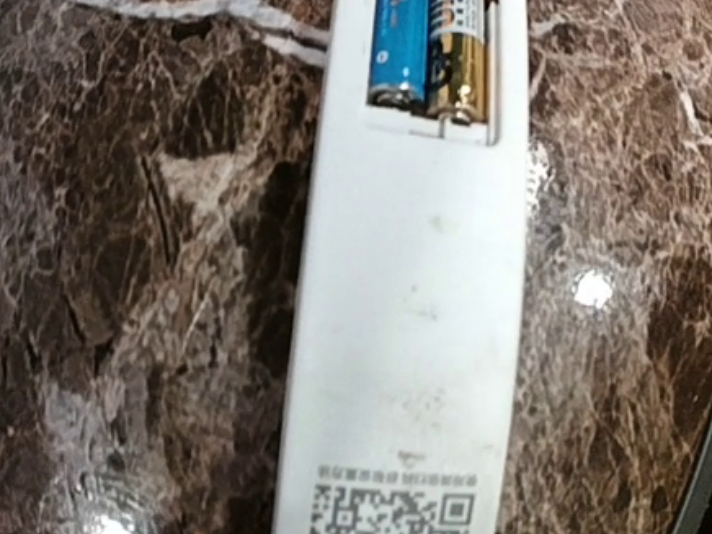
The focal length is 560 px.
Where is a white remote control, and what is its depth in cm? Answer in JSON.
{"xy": [417, 335], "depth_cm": 8.3}
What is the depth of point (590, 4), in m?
0.117
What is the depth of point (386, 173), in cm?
8.6
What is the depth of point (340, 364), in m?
0.081
